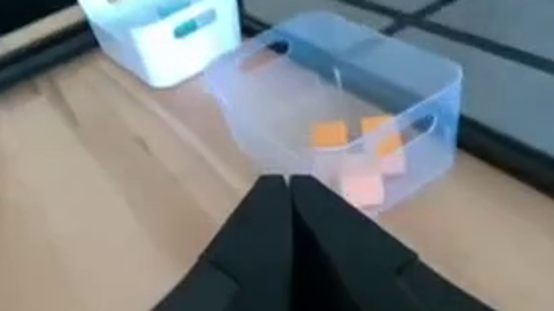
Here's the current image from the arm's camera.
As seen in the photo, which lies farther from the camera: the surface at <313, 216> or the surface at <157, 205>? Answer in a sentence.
Given the surface at <313, 216> and the surface at <157, 205>, the farther one from the lens is the surface at <157, 205>.
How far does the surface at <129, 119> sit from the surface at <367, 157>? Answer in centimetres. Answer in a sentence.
The vector from the surface at <367, 157> to the surface at <129, 119> has a length of 31.8 cm.
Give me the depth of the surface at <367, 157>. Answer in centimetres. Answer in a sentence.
Looking through the camera, the surface at <367, 157> is about 46.1 cm away.
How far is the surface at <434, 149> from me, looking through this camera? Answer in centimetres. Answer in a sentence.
The surface at <434, 149> sits 50.0 cm from the camera.
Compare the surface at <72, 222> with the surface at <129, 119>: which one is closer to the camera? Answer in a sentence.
Between the surface at <72, 222> and the surface at <129, 119>, the one that comes first in depth is the surface at <72, 222>.
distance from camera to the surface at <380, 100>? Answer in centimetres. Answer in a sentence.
The distance between the lens and the surface at <380, 100> is 60.4 cm.
